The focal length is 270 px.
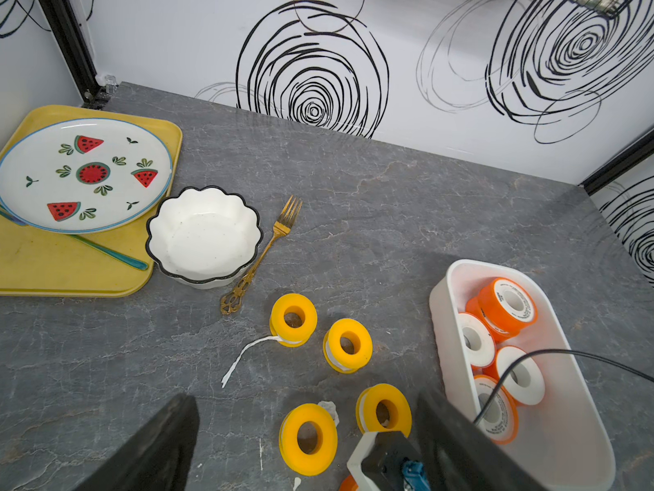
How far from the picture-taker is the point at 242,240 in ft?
1.255

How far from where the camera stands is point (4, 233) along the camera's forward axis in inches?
11.91

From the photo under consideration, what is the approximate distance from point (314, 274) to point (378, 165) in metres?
0.294

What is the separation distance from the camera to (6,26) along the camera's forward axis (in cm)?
34.6

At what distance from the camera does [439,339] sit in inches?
15.41

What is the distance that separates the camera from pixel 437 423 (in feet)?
0.267

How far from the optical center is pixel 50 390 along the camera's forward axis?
250 millimetres

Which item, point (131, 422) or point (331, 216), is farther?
point (331, 216)

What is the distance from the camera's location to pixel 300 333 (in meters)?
0.328

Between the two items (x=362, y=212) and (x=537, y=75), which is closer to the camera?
(x=362, y=212)

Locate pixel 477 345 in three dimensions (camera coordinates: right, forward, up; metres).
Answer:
(0.206, 0.397, -0.130)

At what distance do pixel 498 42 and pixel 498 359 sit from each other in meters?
0.518

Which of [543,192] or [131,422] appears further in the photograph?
[543,192]

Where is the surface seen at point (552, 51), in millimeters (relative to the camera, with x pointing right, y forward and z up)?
(418, 551, 339)

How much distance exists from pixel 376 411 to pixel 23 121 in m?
0.625

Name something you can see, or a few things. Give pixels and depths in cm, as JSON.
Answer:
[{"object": "yellow spools", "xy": [348, 350], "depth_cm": 36.2}]

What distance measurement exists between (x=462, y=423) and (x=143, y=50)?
2.213 feet

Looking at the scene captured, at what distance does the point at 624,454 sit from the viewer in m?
0.403
